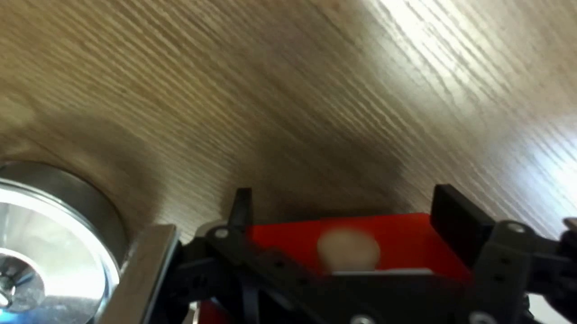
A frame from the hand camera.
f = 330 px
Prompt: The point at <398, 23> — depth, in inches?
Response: approx. 5.9 inches

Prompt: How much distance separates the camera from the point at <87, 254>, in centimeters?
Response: approx. 14.7 centimeters

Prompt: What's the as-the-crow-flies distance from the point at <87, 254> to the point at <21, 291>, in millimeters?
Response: approx. 35 millimeters

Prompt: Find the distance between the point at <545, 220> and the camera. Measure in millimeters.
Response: approx. 197 millimeters

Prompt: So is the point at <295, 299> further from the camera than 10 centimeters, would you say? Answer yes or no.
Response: no

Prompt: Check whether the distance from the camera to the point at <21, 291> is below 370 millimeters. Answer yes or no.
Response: yes

